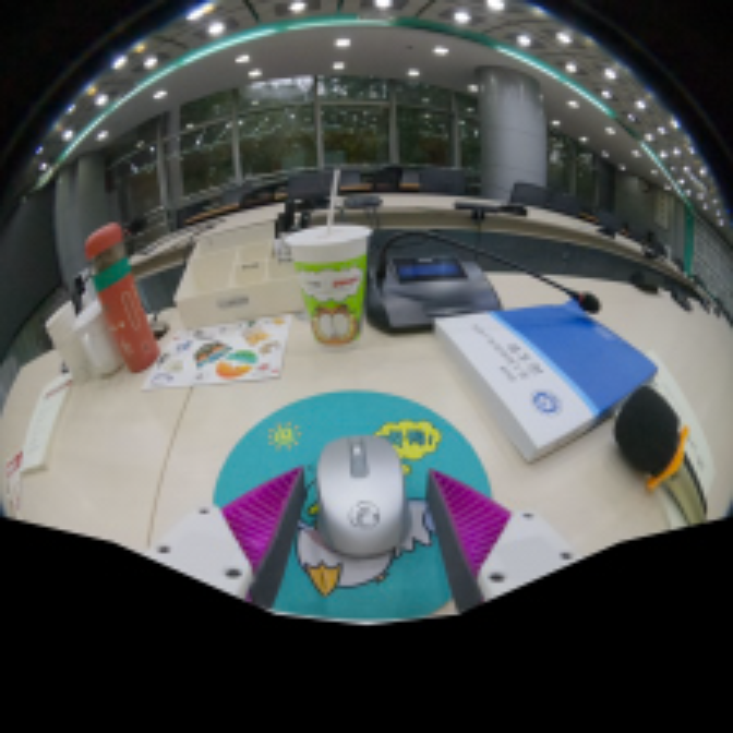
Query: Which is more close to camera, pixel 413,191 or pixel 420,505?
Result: pixel 420,505
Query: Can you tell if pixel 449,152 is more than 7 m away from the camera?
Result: no
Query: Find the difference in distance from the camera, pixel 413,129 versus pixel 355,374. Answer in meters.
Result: ~3.44 m
